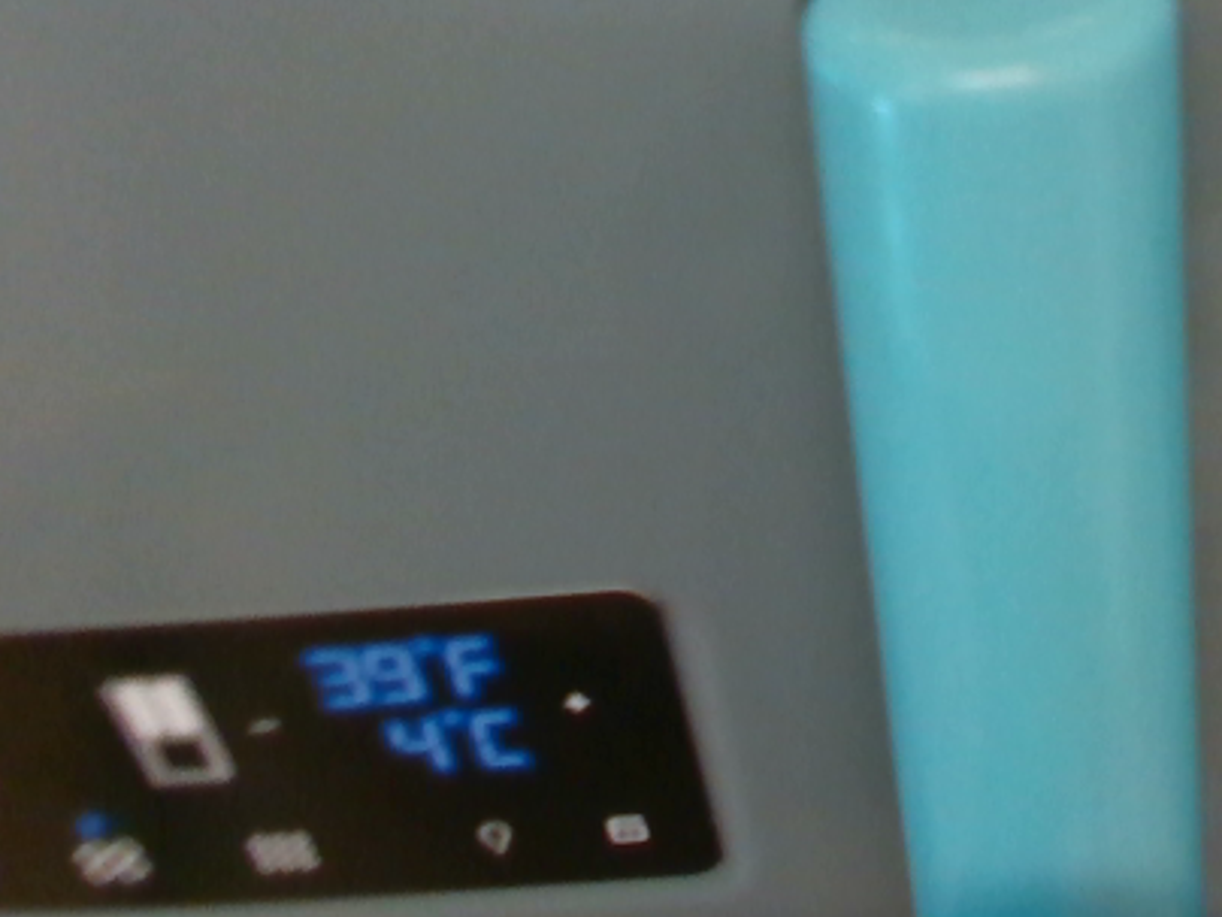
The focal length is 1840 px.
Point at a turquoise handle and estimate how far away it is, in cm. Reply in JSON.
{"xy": [996, 92], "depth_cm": 10.6}
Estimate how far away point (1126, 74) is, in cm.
10.7
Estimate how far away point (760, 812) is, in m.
0.158
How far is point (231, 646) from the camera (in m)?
0.155
